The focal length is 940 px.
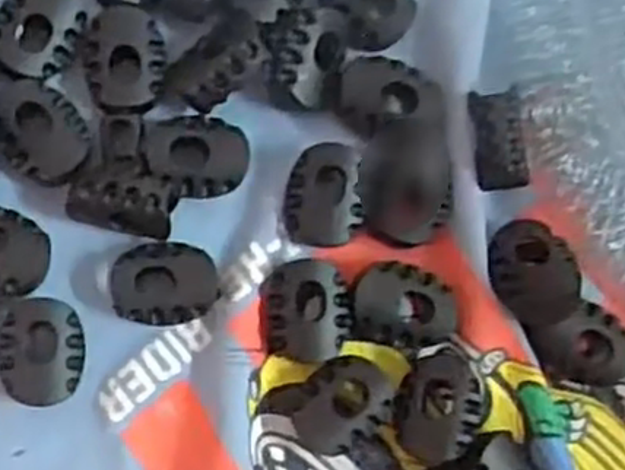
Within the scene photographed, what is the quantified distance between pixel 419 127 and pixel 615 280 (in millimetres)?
53

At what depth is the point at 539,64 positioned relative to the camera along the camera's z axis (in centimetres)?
20.9

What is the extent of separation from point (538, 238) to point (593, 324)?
0.022 m

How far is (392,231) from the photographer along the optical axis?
0.206m

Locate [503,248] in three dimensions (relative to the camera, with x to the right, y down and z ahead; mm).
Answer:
(40, 3, 203)

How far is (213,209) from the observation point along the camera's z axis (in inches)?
8.06

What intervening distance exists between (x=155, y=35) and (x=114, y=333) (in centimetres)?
6.3

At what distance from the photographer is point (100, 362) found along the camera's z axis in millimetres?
192

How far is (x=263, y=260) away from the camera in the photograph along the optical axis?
0.197m

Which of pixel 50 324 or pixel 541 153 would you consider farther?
pixel 541 153

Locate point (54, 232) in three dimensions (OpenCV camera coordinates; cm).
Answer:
(-5.4, 0.0, 19.5)

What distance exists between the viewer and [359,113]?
0.200 m

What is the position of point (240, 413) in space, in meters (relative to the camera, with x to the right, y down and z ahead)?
(-0.015, 0.036, 0.189)

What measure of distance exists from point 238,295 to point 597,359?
0.253 feet

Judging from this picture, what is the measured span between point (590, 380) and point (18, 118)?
13.1cm

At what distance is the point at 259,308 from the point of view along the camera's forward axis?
0.196 m

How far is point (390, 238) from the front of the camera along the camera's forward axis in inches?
8.10

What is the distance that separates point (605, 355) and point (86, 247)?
0.112 metres

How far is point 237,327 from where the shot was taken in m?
0.193
